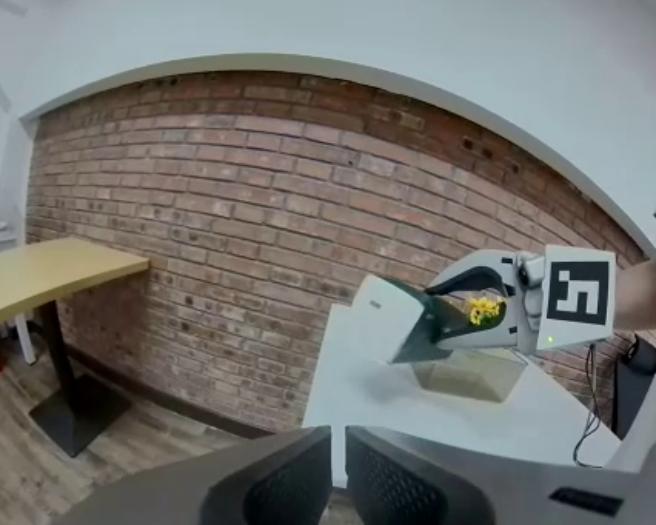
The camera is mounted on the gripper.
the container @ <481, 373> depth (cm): 35
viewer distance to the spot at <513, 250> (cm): 70
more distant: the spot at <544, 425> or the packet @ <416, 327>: spot at <544, 425>
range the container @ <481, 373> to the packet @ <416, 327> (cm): 28
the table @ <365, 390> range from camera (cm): 33
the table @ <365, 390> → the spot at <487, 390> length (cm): 26
